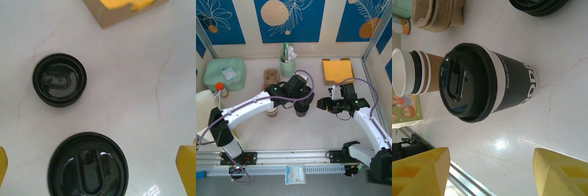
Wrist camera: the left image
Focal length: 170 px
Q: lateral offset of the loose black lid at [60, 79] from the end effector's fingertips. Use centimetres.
left: 5.3

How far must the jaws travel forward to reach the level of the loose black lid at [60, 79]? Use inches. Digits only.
8.3

